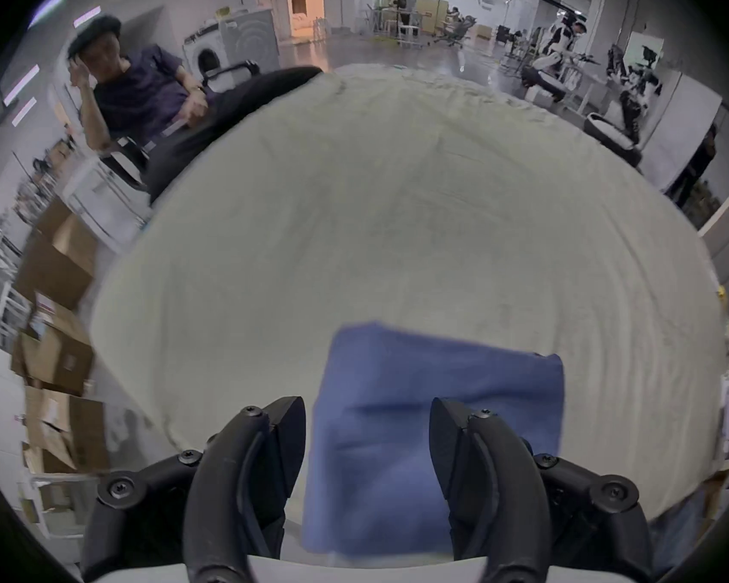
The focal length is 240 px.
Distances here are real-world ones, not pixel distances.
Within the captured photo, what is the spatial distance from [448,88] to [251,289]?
0.73 metres

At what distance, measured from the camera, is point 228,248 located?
0.26m

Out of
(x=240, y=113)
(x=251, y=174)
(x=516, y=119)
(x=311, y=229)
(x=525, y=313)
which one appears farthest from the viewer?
(x=240, y=113)

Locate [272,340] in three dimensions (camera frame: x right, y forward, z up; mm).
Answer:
(-85, 213, -45)

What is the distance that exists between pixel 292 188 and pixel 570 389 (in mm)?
411

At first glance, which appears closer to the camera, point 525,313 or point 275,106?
point 525,313

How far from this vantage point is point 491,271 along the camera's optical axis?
0.24 m

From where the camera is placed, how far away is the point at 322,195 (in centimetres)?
29.3

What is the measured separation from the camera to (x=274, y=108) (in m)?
0.44

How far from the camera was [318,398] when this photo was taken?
0.19m

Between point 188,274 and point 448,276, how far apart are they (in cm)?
29.7

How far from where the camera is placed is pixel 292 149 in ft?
1.14

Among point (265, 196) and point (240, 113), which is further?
point (240, 113)

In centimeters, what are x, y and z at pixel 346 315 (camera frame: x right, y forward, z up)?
(-1.6, 22.4, -2.2)

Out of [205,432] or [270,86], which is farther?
[270,86]

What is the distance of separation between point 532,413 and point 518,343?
7.4cm

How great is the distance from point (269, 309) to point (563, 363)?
0.31 m

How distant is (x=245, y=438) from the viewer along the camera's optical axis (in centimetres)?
6.6

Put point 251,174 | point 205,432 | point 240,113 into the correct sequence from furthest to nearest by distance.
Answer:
point 240,113 > point 251,174 > point 205,432

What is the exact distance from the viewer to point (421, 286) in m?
0.24

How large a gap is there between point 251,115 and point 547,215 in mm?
622

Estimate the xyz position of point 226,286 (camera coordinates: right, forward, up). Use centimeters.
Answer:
(-14.9, 23.6, 0.5)

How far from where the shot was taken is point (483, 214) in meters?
0.28
